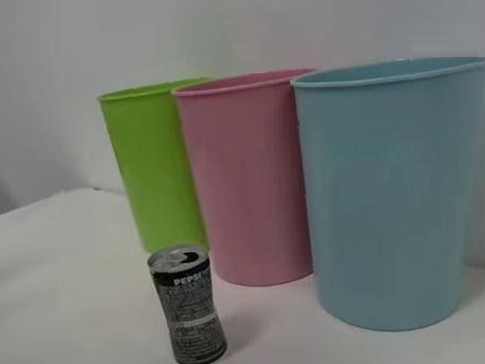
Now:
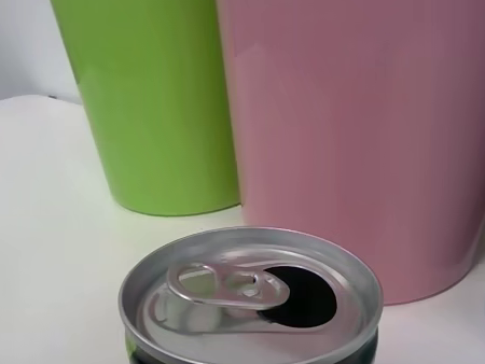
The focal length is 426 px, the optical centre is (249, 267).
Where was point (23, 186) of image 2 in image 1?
[90, 245]
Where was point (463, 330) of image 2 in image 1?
[304, 291]
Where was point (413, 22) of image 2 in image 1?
[252, 172]
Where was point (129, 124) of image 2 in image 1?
[153, 208]
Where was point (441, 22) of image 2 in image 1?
[262, 172]
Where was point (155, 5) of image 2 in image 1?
[165, 157]
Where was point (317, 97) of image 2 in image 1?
[226, 198]
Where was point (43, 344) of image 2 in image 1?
[116, 309]
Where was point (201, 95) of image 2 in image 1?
[188, 193]
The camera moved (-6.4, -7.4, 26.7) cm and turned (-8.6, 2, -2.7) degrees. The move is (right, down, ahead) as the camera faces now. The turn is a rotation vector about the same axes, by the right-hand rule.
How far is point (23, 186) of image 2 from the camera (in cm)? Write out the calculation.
Match in image 1: (90, 245)
Lens distortion: small
With the camera's turn undone = (90, 245) rotated by (8.6, -2, 2.7) degrees = (72, 171)
Parallax in x = 72 - 23 = 49 px
Pixels from centre = 72 - 249 = -177 px
Depth = (focal length * move right - pixels from centre * move ahead) / parallax = (426 * (-6.4) - (-177) * 26.7) / 49 = (-2726.4 - (-4725.9)) / 49 = 1999.5 / 49 = 40.8 cm
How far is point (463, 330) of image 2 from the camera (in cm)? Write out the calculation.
Match in image 1: (304, 291)
Lens distortion: small
With the camera's turn undone = (304, 291) rotated by (8.6, -2, 2.7) degrees = (289, 229)
Parallax in x = 289 - 463 = -174 px
Pixels from centre = 289 - 249 = 40 px
Depth = (focal length * move right - pixels from centre * move ahead) / parallax = (426 * (-6.4) - 40 * 26.7) / (-174) = (-2726.4 - 1068) / (-174) = -3794.4 / (-174) = 21.8 cm
